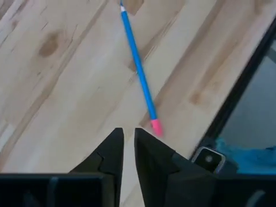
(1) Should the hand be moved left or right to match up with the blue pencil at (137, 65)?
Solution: right
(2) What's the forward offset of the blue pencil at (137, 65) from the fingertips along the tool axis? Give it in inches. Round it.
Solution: 6
